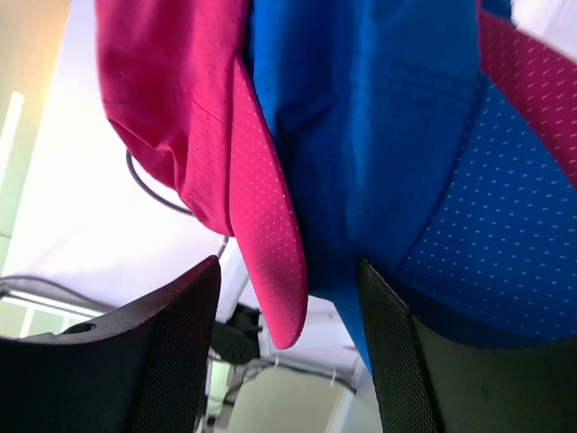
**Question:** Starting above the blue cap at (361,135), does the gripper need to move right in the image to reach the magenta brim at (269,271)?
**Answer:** no

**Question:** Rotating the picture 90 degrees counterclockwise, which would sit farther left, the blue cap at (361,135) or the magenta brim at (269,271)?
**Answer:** the blue cap

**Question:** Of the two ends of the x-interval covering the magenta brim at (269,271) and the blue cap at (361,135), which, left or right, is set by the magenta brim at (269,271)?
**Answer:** left

